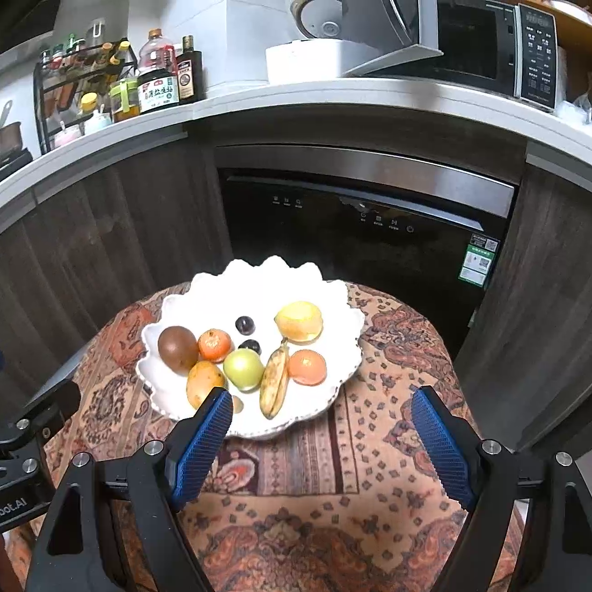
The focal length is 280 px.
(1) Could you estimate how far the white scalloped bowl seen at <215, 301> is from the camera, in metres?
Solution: Close to 0.408 m.
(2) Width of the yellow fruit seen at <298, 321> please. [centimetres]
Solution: I'd say 5.7 cm.
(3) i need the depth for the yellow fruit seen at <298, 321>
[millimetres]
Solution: The depth is 351 mm.
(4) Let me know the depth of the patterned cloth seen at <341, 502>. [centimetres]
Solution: 23.2 cm, roughly.
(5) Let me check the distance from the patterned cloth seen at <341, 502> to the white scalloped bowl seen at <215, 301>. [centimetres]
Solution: approx 32.5 cm
